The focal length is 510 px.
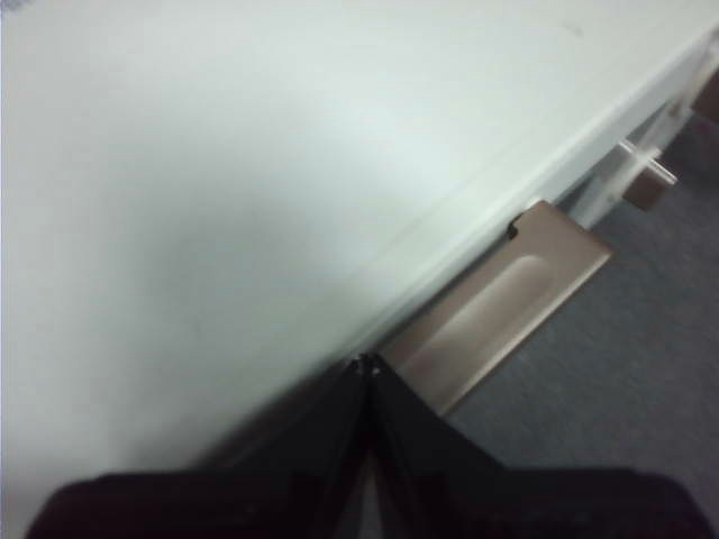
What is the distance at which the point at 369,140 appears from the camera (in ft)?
0.476

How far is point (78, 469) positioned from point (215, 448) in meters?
0.034

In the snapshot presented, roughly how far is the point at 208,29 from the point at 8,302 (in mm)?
103

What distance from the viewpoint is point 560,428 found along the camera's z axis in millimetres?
307

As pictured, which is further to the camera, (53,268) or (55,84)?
(55,84)

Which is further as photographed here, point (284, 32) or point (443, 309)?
point (284, 32)

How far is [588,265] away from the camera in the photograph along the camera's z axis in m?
0.133

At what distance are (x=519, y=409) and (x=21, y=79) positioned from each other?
0.293 meters

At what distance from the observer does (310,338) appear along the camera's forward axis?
0.126m

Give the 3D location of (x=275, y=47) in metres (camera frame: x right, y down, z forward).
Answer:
(-0.029, -0.070, 0.162)

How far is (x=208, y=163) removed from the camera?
0.488 feet

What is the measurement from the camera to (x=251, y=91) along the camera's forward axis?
0.156 metres

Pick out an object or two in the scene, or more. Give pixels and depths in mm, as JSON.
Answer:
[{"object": "beige bar handle", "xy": [493, 309], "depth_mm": 131}]

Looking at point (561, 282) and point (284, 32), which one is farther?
point (284, 32)

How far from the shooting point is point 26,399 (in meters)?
0.129

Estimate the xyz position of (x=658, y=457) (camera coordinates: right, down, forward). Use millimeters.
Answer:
(168, 109, 297)

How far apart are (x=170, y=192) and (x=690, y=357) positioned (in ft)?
1.032

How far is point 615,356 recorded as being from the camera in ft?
1.049
